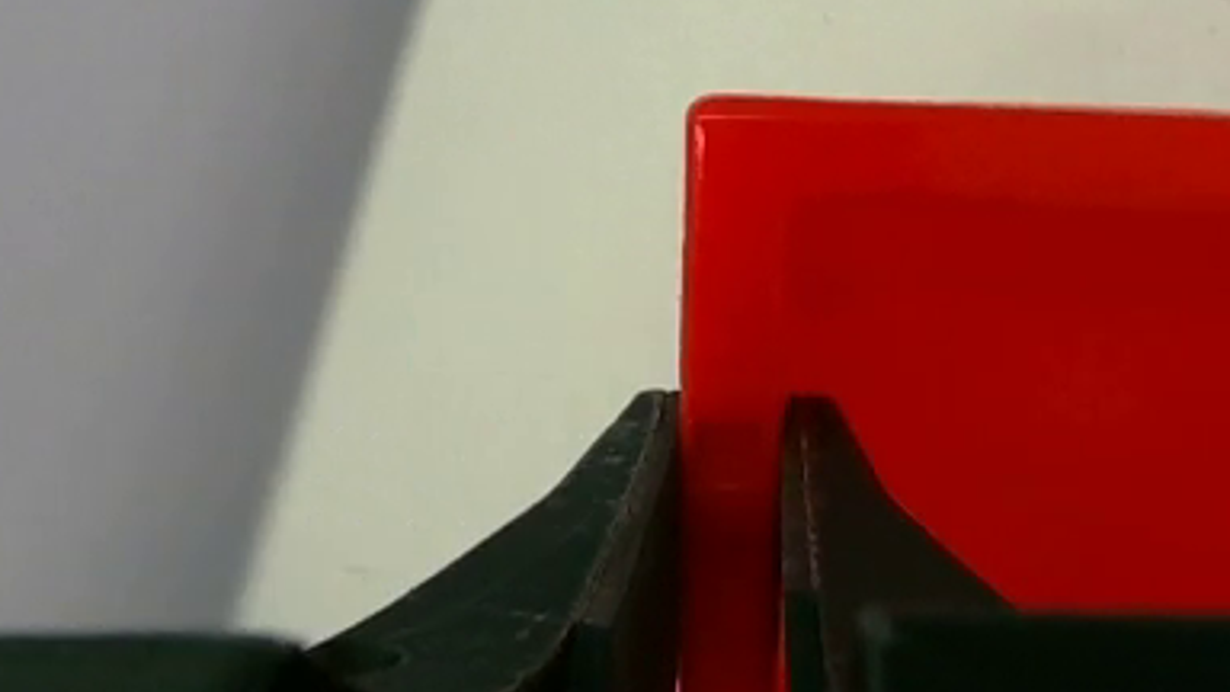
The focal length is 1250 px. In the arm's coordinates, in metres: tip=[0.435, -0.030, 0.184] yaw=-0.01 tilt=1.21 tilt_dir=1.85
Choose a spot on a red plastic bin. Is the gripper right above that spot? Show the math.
Red plastic bin: at (1173, 363)
Where the gripper would land: (1210, 554)
Gap right in the picture: about 0.041 m (measured parallel to the ground, though from here the point appears left of the landing spot)
Gap up in the picture: about 0.017 m
Picture right, in the arm's axes = (cos(yaw), sin(yaw)) = (cos(-0.01), sin(-0.01)) = (1.000, -0.010)
Picture up, in the arm's axes = (-sin(yaw), cos(yaw)) = (0.010, 1.000)
Move = gap right * picture right + gap up * picture up = 0.041 * (1.000, -0.010) + 0.017 * (0.010, 1.000) = (0.041, 0.017) m
Goal = tip + move = (0.435, -0.030) + (0.041, 0.017) = (0.476, -0.013) m
Distance to move = sqrt(0.041^2 + 0.017^2) = 0.044 m
Lined up (within 0.02 m)? 0.044 >= 0.02, so no
